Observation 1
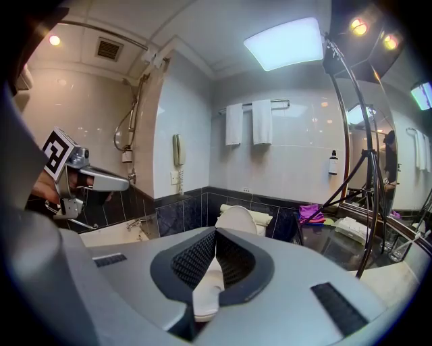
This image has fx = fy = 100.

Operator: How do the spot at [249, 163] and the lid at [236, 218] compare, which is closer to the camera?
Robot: the lid at [236, 218]
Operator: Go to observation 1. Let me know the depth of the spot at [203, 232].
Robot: roughly 9.6 cm
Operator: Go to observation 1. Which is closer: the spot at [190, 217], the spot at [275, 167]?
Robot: the spot at [275, 167]
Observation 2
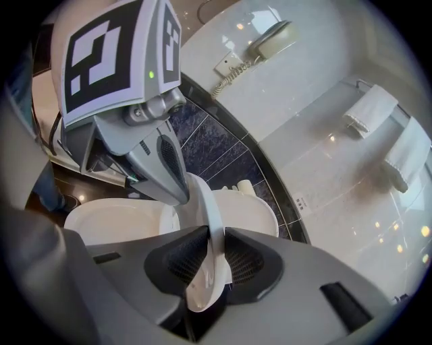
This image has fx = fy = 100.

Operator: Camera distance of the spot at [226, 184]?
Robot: roughly 67.8 cm
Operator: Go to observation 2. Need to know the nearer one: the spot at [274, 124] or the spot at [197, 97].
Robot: the spot at [197, 97]
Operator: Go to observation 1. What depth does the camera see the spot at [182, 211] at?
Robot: roughly 79.4 cm
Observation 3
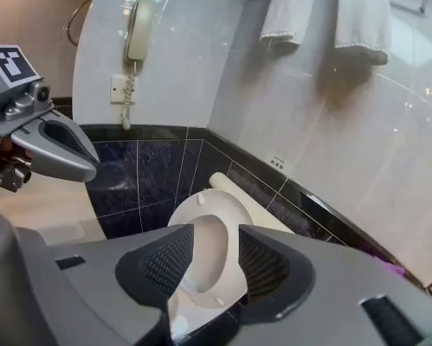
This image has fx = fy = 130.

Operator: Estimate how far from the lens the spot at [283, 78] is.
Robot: roughly 33.9 cm
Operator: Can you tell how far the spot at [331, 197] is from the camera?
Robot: roughly 30.9 cm
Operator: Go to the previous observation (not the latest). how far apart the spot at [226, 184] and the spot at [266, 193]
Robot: roughly 27.6 cm
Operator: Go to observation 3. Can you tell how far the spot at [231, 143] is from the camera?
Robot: roughly 55.7 cm
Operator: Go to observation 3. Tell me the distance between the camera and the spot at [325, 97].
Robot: roughly 26.9 cm
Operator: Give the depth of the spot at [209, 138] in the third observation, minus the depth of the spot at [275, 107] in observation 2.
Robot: 25.6 cm
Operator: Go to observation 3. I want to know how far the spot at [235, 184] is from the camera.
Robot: roughly 58.1 cm
